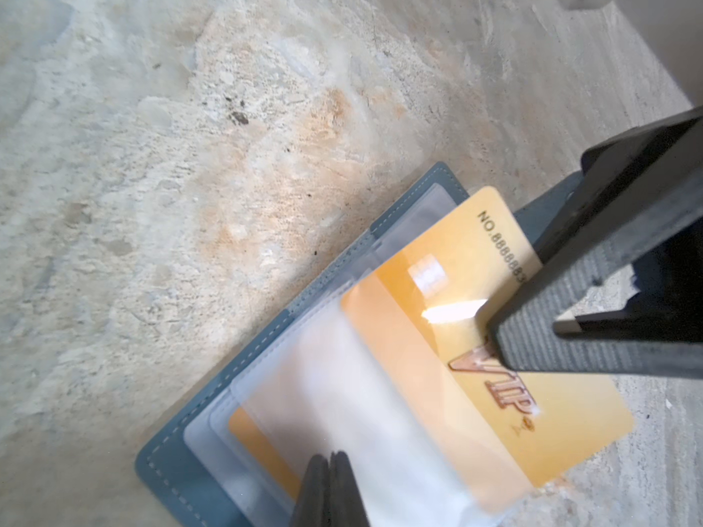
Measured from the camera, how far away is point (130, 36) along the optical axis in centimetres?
10.9

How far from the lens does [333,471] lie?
0.081 meters

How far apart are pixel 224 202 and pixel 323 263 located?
4.0cm

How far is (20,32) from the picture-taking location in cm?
9.3

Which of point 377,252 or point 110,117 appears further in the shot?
point 377,252

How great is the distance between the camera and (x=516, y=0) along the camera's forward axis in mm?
255

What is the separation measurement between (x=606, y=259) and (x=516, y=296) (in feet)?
0.073

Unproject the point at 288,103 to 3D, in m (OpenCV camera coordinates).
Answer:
(-0.026, -0.059, 0.135)

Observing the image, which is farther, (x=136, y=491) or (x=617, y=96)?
(x=617, y=96)

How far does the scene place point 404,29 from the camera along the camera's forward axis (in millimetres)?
183

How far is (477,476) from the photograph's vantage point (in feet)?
0.339

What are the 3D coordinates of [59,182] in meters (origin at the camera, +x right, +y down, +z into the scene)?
(-0.082, -0.021, 0.089)

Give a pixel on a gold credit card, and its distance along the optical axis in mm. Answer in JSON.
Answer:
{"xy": [540, 416], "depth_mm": 101}

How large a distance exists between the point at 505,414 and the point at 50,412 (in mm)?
123

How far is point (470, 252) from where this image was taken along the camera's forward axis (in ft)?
0.321

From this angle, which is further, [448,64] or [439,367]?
[448,64]

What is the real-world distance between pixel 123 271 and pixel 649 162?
0.520 feet

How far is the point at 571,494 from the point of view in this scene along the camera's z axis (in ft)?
0.537
